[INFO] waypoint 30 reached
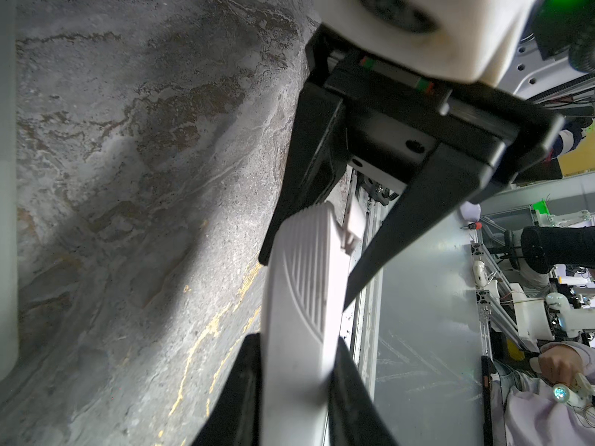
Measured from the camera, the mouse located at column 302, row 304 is 0.076 meters away.
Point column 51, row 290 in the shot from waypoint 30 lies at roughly 0.128 meters from the camera.
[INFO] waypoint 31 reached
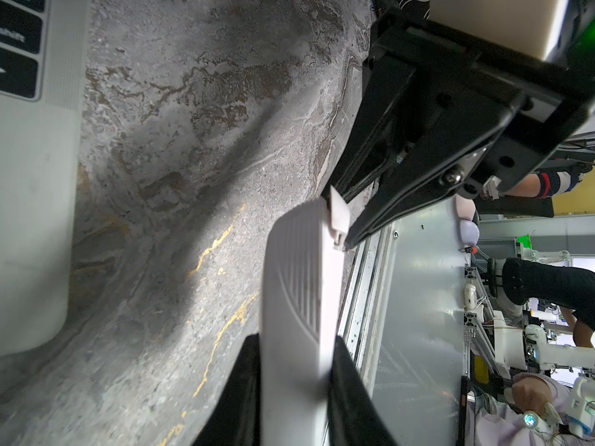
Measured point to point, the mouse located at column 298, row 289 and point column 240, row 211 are 0.111 meters apart.
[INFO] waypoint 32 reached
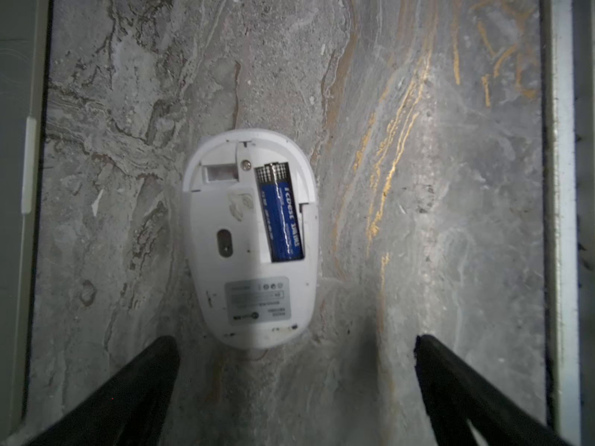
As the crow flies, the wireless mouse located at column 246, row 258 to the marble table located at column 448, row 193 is 0.104 meters.
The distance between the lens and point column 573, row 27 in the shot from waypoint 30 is 0.130 meters.
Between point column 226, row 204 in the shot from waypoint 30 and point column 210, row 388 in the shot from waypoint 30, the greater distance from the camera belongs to point column 226, row 204 in the shot from waypoint 30.
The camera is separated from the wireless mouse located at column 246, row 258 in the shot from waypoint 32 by 0.112 meters.
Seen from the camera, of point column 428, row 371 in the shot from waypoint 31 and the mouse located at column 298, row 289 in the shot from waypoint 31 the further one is point column 428, row 371 in the shot from waypoint 31.
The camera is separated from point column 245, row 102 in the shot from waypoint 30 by 0.234 meters.
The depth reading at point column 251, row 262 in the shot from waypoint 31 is 0.182 meters.
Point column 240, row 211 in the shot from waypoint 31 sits 0.177 meters from the camera.
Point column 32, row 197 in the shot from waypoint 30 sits 0.128 meters from the camera.
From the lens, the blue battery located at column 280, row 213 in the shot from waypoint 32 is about 0.109 meters away.
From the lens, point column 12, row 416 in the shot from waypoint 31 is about 0.099 meters away.
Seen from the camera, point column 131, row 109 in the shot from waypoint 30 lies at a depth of 0.166 meters.
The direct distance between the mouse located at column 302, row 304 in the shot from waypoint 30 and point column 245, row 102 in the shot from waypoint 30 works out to 0.212 meters.
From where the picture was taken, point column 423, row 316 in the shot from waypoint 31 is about 0.428 meters away.
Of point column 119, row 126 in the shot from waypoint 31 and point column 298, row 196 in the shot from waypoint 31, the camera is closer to point column 119, row 126 in the shot from waypoint 31.
